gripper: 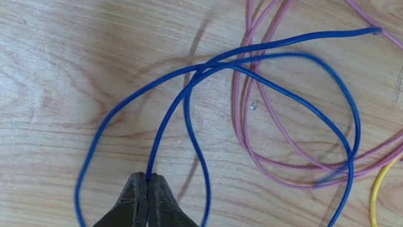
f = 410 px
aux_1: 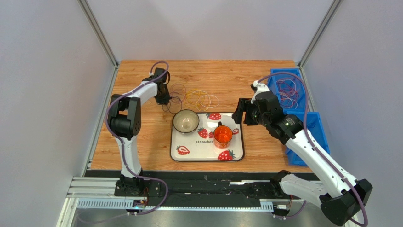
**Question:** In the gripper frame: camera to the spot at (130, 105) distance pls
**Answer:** From the lens, the spot at (130, 105) is about 5.6 inches away.

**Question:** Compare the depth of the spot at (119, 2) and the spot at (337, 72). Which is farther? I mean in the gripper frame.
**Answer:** Between the spot at (119, 2) and the spot at (337, 72), the object deeper in the scene is the spot at (337, 72).

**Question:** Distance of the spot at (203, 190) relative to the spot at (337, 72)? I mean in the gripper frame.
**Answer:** The 3D distance between the spot at (337, 72) and the spot at (203, 190) comes to 2.6 inches.

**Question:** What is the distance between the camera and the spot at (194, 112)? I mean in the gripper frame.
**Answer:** The spot at (194, 112) has a depth from the camera of 5.9 inches.

